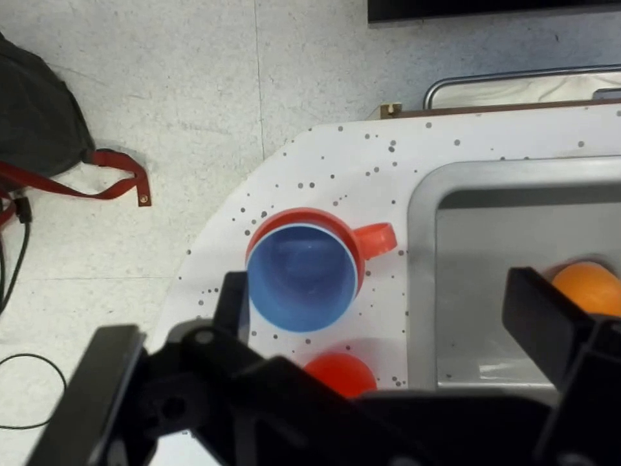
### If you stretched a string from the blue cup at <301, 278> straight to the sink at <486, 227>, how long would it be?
~153 mm.

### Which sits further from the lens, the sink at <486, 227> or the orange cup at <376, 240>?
The sink.

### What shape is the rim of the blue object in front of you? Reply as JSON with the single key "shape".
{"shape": "circle"}

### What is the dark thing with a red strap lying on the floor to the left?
A bag, likely a backpack

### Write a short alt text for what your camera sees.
Gripper above a speckled countertop with cups and a sink

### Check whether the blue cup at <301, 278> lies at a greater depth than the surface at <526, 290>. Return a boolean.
True

